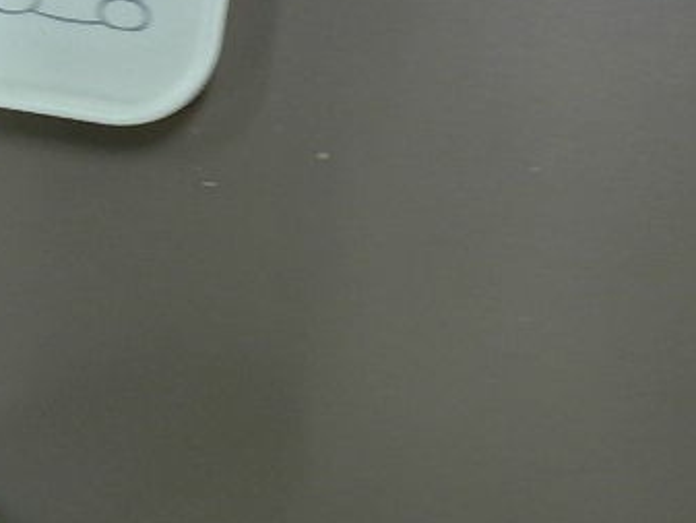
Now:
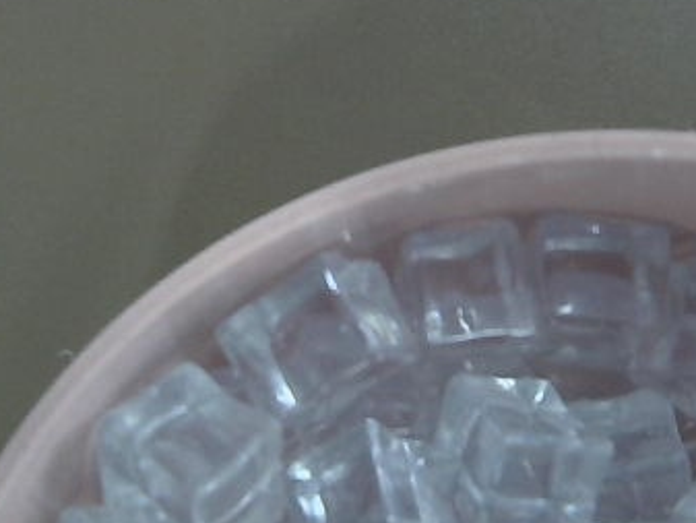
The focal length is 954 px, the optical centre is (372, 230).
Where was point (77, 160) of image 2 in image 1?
[674, 347]
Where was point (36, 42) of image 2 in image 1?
[611, 280]
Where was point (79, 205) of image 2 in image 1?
[688, 376]
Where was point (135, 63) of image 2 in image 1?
[686, 267]
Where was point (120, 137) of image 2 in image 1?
out of view
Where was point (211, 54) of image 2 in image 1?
out of view
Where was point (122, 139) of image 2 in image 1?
out of view
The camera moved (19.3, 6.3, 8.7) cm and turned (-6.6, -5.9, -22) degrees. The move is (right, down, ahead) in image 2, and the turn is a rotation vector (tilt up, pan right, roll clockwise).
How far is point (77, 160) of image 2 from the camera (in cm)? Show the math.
Same point in image 1: (674, 347)
Lens distortion: small
Corrected for the turn = (674, 347) rotated by (6.6, 5.9, 22) degrees = (731, 367)
Disparity in x = 731 - 77 = 654 px
Pixels from centre = 731 - 372 = 359 px
Depth = (focal length * move right - pixels from centre * move ahead) / disparity = (954 * 19.3 - 359 * 8.7) / 654 = (18412.2 - 3123.3) / 654 = 15288.9 / 654 = 23.4 cm
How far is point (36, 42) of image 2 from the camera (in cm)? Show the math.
Same point in image 1: (611, 280)
Lens distortion: small
Corrected for the turn = (611, 280) rotated by (6.6, 5.9, 22) degrees = (698, 280)
Disparity in x = 698 - 36 = 662 px
Pixels from centre = 698 - 372 = 326 px
Depth = (focal length * move right - pixels from centre * move ahead) / disparity = (954 * 19.3 - 326 * 8.7) / 662 = (18412.2 - 2836.2) / 662 = 15576 / 662 = 23.5 cm
